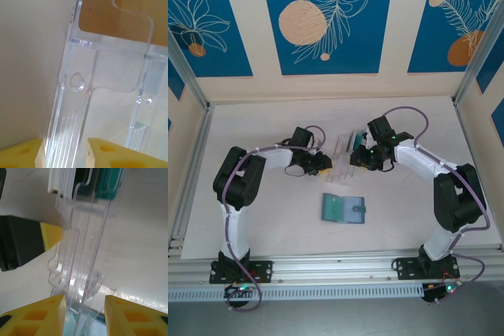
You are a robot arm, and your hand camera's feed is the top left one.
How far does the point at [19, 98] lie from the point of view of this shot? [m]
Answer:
approximately 0.079m
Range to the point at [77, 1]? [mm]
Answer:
approximately 85mm
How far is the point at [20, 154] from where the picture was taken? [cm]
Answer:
approximately 7.6cm
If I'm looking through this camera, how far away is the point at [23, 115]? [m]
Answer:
approximately 0.083m
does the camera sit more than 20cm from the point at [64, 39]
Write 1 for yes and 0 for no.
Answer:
0
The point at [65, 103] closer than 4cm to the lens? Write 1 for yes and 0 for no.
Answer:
0
